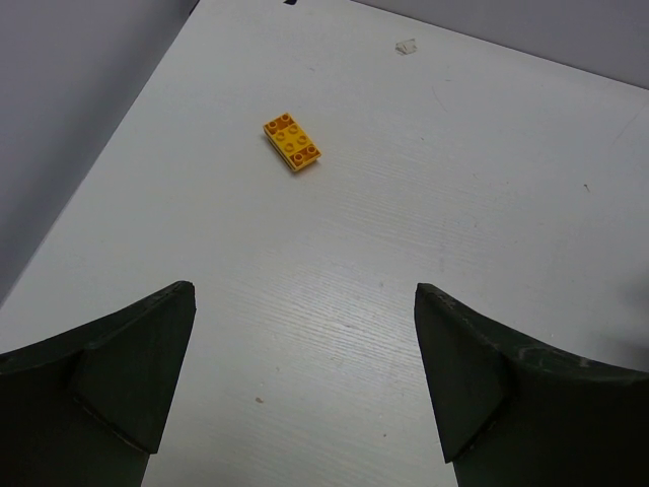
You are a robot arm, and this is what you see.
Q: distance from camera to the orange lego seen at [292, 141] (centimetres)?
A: Looks like 41.4 centimetres.
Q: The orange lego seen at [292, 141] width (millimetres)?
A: Maybe 34 millimetres.
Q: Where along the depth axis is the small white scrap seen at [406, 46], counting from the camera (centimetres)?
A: 49.3 centimetres.
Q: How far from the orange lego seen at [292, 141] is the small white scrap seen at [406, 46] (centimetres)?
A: The distance is about 21.1 centimetres.
